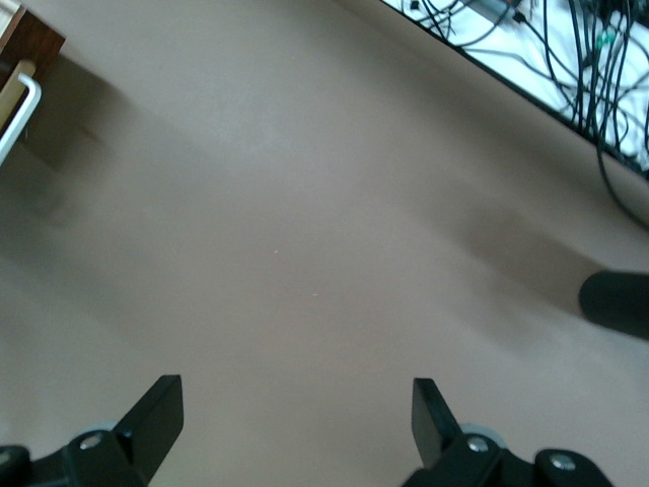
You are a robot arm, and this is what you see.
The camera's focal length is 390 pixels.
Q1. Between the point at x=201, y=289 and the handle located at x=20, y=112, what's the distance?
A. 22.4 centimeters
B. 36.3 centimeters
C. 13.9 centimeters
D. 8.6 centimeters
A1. B

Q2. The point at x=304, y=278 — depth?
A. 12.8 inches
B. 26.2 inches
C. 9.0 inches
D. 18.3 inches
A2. B

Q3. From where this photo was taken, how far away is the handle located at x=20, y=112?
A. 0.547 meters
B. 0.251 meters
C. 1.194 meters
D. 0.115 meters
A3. A

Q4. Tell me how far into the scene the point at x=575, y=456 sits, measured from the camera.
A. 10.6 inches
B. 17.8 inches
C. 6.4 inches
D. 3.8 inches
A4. D

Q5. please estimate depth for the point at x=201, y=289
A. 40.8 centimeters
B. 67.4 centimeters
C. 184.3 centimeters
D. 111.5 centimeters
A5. B

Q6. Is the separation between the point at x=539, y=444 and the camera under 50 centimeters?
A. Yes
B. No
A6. B

